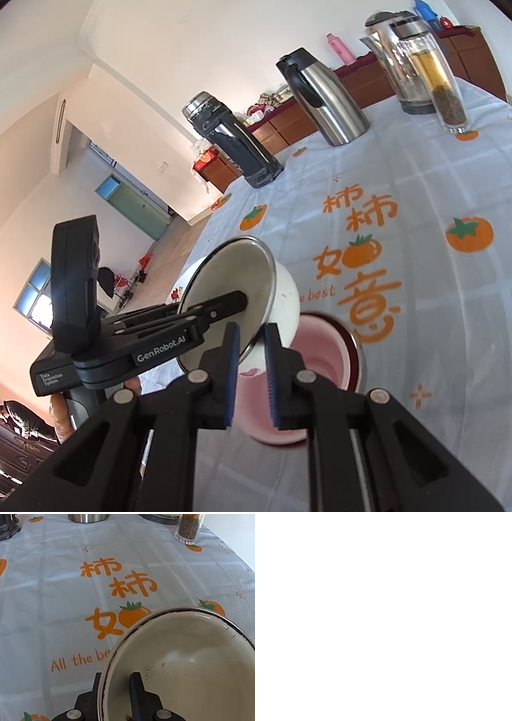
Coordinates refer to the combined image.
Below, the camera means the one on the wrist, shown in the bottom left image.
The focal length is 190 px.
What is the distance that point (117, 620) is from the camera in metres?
0.28

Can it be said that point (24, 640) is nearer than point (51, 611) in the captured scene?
Yes

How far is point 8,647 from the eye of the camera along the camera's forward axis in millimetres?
234

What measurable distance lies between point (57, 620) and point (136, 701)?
0.22m

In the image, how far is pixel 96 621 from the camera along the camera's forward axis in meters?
0.28

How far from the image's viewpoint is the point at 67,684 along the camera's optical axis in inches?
8.52

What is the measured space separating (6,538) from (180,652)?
0.54m

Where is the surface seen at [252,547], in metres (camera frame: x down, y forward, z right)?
(-0.217, 0.442, 0.378)

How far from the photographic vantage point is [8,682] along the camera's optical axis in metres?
0.20

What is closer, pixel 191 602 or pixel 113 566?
pixel 191 602

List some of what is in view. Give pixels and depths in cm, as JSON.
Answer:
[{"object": "light blue persimmon-print tablecloth", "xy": [41, 591], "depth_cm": 30.7}, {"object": "white enamel bowl", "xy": [192, 672], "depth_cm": 13.3}]

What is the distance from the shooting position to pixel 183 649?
131 mm

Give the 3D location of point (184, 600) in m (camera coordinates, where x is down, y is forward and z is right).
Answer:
(-0.032, 0.331, 0.105)

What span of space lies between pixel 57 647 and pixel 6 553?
322 mm

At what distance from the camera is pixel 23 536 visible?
431mm

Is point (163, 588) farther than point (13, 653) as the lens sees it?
Yes

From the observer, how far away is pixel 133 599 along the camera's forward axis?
316 millimetres

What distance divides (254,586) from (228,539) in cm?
21.5
